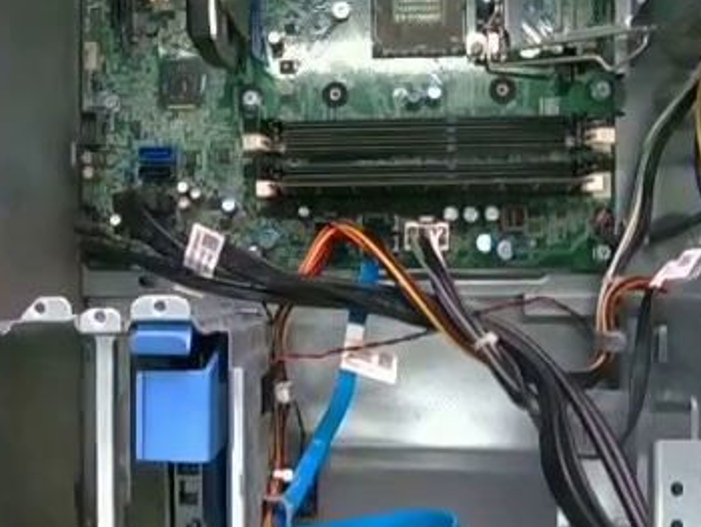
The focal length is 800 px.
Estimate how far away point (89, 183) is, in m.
0.376
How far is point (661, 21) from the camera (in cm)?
31.6
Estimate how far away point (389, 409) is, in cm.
38.3
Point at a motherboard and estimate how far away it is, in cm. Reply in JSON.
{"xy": [353, 3], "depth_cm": 36.4}
